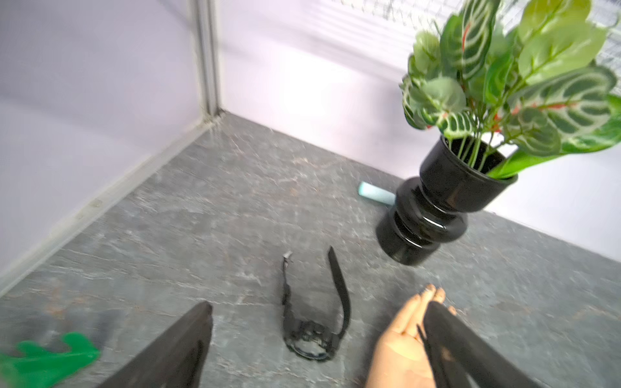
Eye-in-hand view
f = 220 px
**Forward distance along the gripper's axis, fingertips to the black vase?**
Roughly 17.9 cm.

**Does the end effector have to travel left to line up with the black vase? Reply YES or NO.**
NO.

